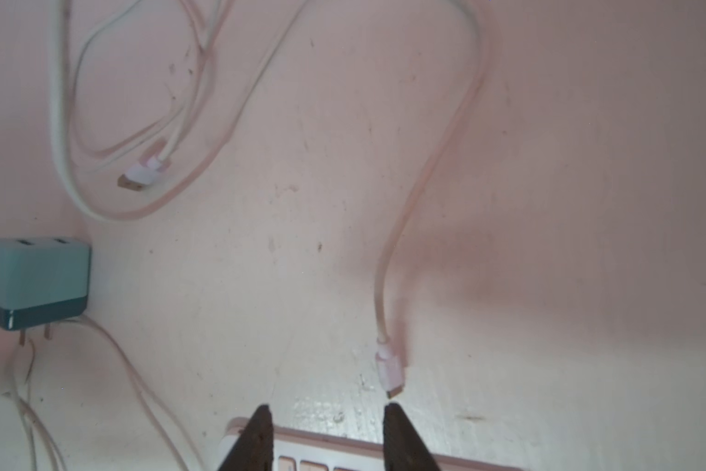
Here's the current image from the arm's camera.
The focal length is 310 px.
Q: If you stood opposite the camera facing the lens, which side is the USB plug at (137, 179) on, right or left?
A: Right
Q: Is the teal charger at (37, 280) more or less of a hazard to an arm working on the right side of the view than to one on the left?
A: Less
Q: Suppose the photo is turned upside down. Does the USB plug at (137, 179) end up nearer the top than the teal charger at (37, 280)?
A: No
